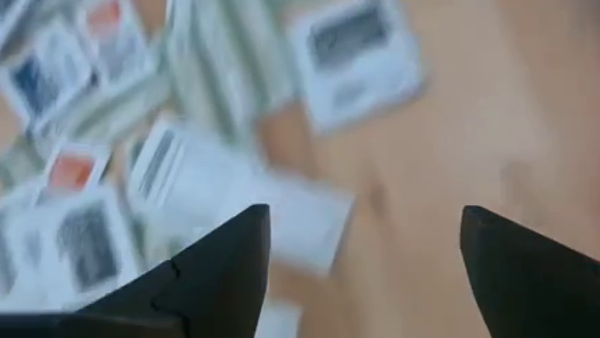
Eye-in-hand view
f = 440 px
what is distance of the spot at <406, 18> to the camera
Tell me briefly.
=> From the viewpoint of this photo, the spot at <406, 18> is 0.194 meters away.
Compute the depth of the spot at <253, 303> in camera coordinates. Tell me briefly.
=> The camera is separated from the spot at <253, 303> by 0.092 meters.
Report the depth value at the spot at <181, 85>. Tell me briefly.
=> The distance from the camera to the spot at <181, 85> is 0.220 meters.
